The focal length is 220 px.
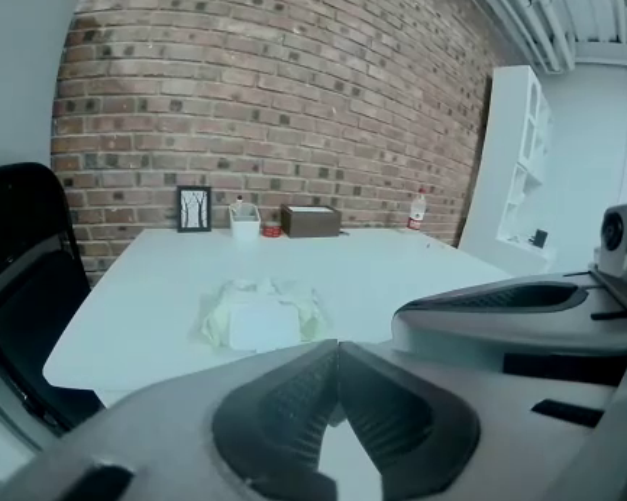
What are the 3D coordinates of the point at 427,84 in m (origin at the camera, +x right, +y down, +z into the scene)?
(0.559, -0.830, 0.828)

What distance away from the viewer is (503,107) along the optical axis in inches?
35.48

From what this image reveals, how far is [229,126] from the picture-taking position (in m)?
0.632

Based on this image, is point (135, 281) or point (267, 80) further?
point (267, 80)

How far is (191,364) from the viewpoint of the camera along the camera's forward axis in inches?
10.40

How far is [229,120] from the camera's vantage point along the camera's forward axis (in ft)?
2.048

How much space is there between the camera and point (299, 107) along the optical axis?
68.6cm

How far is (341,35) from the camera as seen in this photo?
61.1cm

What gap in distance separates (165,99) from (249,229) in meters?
0.491

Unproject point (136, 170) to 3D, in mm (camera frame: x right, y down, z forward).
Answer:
(-561, -240, 569)

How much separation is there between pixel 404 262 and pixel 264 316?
1.681 feet

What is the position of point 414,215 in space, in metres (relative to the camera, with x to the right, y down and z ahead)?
(0.448, -0.155, 0.896)

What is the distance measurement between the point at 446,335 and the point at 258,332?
0.253 metres

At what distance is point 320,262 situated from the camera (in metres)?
0.598

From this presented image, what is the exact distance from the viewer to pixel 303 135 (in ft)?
2.407

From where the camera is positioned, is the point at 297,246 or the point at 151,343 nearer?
the point at 151,343

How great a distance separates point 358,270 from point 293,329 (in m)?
0.325

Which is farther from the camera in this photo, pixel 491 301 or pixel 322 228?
pixel 322 228

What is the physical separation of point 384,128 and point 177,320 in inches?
38.79

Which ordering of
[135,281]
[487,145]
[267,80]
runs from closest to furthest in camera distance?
1. [135,281]
2. [267,80]
3. [487,145]

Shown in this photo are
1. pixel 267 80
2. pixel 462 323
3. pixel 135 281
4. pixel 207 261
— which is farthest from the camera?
pixel 267 80

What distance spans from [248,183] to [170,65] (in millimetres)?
463

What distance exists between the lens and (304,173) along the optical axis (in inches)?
31.32
